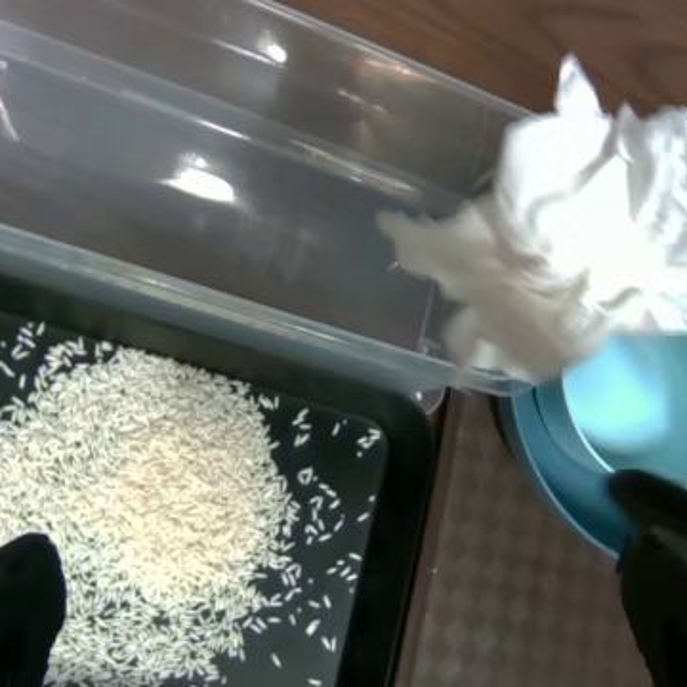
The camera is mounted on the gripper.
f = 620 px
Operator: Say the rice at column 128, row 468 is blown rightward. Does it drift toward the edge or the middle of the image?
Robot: the middle
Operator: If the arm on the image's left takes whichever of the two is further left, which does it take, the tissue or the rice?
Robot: the rice
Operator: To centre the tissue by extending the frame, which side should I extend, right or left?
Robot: right
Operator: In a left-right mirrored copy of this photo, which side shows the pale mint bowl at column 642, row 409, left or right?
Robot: left
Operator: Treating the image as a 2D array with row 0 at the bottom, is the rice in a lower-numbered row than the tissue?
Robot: yes
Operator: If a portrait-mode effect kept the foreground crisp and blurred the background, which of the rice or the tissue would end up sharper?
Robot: the tissue
